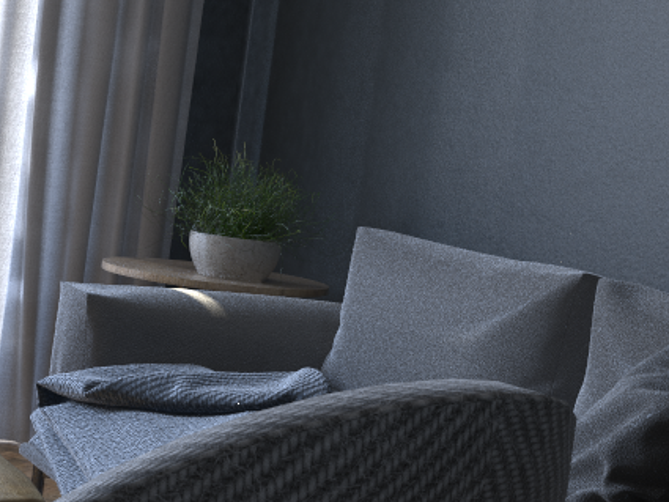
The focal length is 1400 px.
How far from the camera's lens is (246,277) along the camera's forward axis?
11.7 ft

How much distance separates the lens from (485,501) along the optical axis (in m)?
0.73

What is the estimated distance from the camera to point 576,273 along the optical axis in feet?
8.37

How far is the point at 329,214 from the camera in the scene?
13.2ft

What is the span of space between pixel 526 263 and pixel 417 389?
2.07 m

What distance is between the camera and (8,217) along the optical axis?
4.09 meters

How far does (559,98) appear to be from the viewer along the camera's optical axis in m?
3.12

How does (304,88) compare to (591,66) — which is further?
(304,88)

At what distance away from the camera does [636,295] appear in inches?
95.9

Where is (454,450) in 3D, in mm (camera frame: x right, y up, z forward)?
(61, -102, 706)

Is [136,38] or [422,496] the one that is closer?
[422,496]

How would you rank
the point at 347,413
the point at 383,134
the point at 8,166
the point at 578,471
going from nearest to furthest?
1. the point at 347,413
2. the point at 578,471
3. the point at 383,134
4. the point at 8,166

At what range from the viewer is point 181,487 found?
2.17ft

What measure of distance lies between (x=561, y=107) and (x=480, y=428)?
2.47 meters

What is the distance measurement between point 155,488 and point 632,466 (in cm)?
119

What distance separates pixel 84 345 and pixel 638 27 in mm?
1364

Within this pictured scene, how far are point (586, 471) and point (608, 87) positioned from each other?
133cm

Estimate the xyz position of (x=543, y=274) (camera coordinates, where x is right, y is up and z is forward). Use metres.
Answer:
(0.40, -0.04, 2.63)

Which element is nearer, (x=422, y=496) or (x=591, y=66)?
(x=422, y=496)

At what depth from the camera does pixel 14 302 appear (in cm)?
417

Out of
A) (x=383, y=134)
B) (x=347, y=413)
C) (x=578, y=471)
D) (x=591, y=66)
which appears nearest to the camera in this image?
(x=347, y=413)

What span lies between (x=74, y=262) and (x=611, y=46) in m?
1.88

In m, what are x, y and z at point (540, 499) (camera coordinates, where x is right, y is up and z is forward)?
(0.12, -0.14, 0.79)
